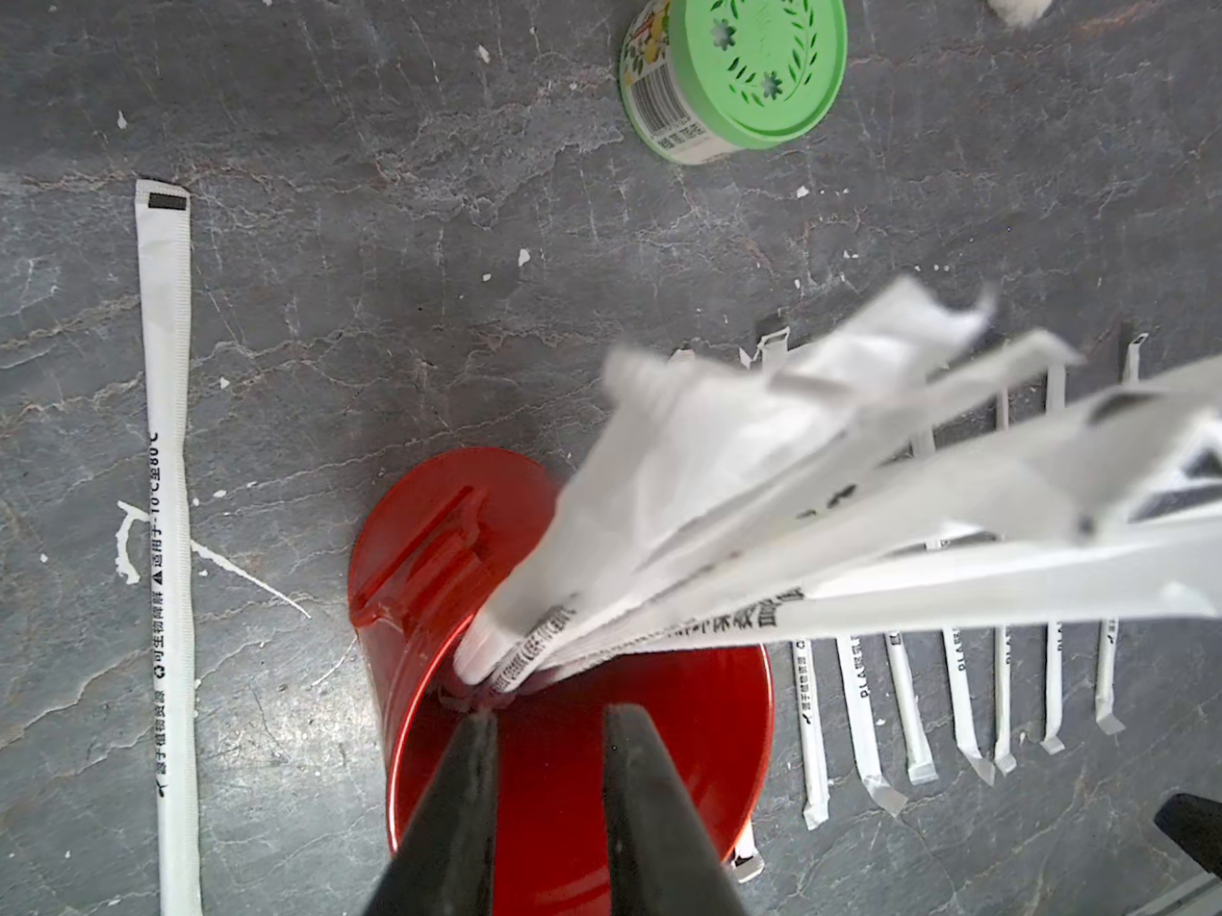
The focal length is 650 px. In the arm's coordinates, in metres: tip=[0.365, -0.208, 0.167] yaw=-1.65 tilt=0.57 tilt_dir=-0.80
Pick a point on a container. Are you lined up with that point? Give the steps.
Container: at (429, 549)
Where the gripper would land: (477, 646)
Offset right in the picture: about -0.004 m
Offset up in the picture: about 0.011 m
Picture right, in the arm's axes = (cos(yaw), sin(yaw)) = (cos(-1.65), sin(-1.65)) = (-0.079, -0.997)
Picture up, in the arm's axes = (-sin(yaw), cos(yaw)) = (0.997, -0.079)
Move = offset right * picture right + offset up * picture up = -0.004 * (-0.079, -0.997) + 0.011 * (0.997, -0.079) = (0.011, 0.003) m
Target = tip + move = (0.365, -0.208) + (0.011, 0.003) = (0.376, -0.205) m
Distance to move = sqrt(0.011^2 + 0.003^2) = 0.011 m
Lined up (within 0.02 m)? 0.011 < 0.02, so yes
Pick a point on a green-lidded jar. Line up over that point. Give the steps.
Green-lidded jar: at (737, 44)
Where the gripper would land: (477, 646)
Offset right in the picture: about 0.107 m
Offset up in the picture: about 0.152 m
Picture right, in the arm's axes = (cos(yaw), sin(yaw)) = (cos(-1.65), sin(-1.65)) = (-0.079, -0.997)
Picture up, in the arm's axes = (-sin(yaw), cos(yaw)) = (0.997, -0.079)
Move = offset right * picture right + offset up * picture up = 0.107 * (-0.079, -0.997) + 0.152 * (0.997, -0.079) = (0.143, -0.119) m
Target = tip + move = (0.365, -0.208) + (0.143, -0.119) = (0.508, -0.327) m
Distance to move = sqrt(0.143^2 + (-0.119)^2) = 0.186 m
Lined up before the move (within 0.02 m)? 0.186 >= 0.02, so no
